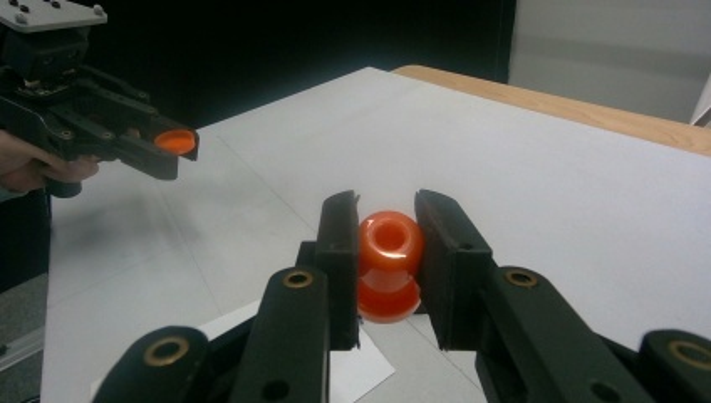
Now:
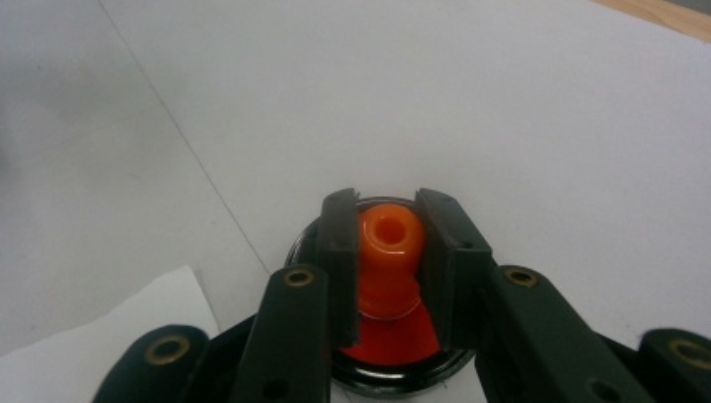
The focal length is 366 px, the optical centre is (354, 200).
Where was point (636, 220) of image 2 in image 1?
[555, 232]
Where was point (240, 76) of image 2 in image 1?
[321, 177]
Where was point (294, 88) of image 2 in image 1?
[353, 181]
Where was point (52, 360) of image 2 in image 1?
[254, 314]
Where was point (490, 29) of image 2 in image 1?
[471, 135]
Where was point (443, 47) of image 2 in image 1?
[442, 149]
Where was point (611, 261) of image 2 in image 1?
[539, 252]
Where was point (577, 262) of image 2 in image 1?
[520, 254]
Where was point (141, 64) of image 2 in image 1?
[261, 176]
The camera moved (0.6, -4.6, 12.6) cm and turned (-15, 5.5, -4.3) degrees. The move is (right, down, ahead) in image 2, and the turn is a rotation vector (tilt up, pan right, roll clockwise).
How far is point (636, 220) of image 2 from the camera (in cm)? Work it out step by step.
In image 1: (555, 232)
Lens distortion: small
Without the rotation = (555, 232) rotated by (15, -5.5, 4.3) degrees = (513, 149)
Shift in x = 513 − 636 = -123 px
Pixels from centre = 513 − 354 = 159 px
Depth = (focal length × move right − pixels from centre × move ahead) ÷ shift = (366 × 0.6 − 159 × 12.6) ÷ (-123) = (219.6 − 2003.4) ÷ (-123) = -1783.8 ÷ (-123) = 14.5 cm
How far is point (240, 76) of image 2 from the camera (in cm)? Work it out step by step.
In image 1: (321, 177)
Lens distortion: small
Without the rotation = (321, 177) rotated by (15, -5.5, 4.3) degrees = (288, 72)
Shift in x = 288 − 240 = 48 px
Pixels from centre = 288 − 354 = -66 px
Depth = (focal length × move right − pixels from centre × move ahead) ÷ shift = (366 × 0.6 − (-66) × 12.6) ÷ 48 = (219.6 − (-831.6)) ÷ 48 = 1051.2 ÷ 48 = 21.9 cm
